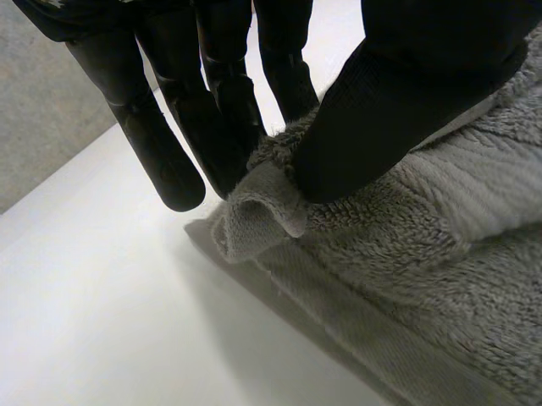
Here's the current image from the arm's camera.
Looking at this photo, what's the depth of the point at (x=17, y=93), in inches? 18.8 in
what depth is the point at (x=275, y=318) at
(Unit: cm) 15.3 cm
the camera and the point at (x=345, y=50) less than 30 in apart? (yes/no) yes
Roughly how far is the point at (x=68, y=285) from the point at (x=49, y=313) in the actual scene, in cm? 2.3 cm
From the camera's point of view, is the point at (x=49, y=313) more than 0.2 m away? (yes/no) yes
